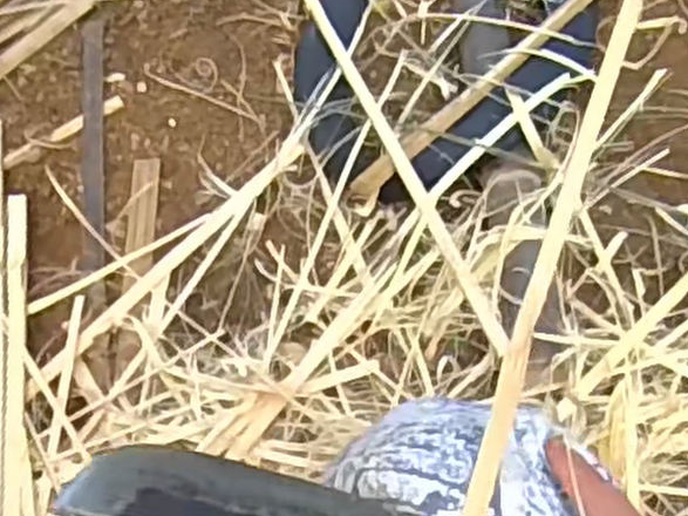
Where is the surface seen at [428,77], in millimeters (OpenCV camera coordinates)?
(103, -219, 1073)

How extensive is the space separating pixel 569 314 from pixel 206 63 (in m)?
0.535

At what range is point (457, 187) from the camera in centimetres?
92.5

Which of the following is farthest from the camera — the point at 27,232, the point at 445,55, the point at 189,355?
the point at 445,55

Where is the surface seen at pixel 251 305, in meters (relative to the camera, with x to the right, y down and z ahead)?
(-0.094, 0.048, 0.932)

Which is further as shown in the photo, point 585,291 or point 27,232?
point 27,232

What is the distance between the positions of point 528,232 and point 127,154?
458 millimetres

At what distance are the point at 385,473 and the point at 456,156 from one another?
0.588 meters

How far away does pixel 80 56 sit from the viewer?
3.516 ft

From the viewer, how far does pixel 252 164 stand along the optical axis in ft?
3.355

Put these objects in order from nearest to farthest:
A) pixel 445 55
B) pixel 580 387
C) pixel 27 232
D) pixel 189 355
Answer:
pixel 580 387 < pixel 189 355 < pixel 27 232 < pixel 445 55

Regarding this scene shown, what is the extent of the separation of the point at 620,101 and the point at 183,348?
572 mm

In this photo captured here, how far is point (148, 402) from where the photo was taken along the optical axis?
880 mm

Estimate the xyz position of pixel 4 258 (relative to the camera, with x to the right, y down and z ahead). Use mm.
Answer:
(-353, 0, 963)

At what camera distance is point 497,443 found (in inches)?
14.97

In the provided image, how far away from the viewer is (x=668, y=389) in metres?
0.826

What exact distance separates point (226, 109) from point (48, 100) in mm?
205

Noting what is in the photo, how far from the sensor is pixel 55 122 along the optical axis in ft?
3.429

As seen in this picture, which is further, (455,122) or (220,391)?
(455,122)

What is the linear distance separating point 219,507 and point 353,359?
0.541 metres

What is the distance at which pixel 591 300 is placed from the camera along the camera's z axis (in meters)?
0.861

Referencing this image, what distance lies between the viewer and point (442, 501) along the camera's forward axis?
1.212 feet
